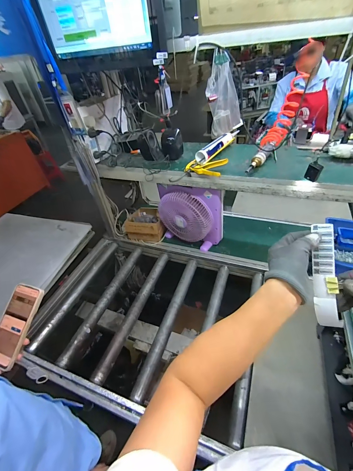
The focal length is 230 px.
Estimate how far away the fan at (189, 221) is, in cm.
103.7
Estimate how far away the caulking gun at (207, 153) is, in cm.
86.2
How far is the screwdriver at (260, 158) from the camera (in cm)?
80.3
